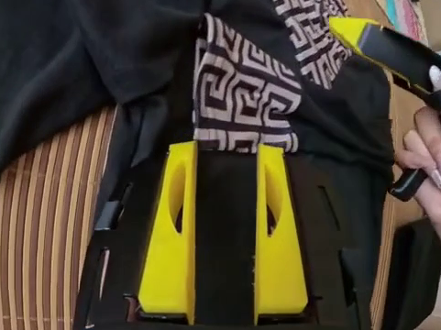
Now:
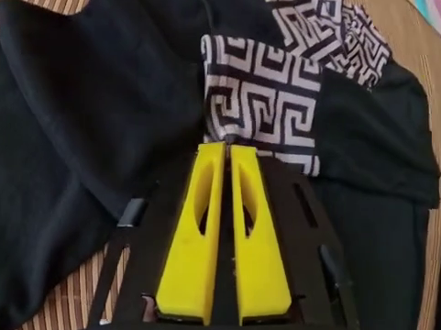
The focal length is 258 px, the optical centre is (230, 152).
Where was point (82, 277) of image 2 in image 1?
[50, 152]
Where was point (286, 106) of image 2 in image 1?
moved
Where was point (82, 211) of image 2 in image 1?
[74, 69]
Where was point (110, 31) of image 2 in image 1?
out of view
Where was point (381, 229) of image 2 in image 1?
[342, 189]
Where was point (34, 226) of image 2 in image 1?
[18, 78]
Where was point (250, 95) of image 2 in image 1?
moved
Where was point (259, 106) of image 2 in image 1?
moved
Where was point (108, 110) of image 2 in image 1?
out of view
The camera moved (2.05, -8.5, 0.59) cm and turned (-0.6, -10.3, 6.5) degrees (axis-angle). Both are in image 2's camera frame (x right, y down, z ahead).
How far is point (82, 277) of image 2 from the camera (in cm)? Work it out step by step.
Match in image 1: (50, 152)
Lens distortion: too large to triangulate
Depth: about 16.6 cm
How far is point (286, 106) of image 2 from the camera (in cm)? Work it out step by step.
Match in image 1: it moved, so can't triangulate
Depth: about 25.8 cm
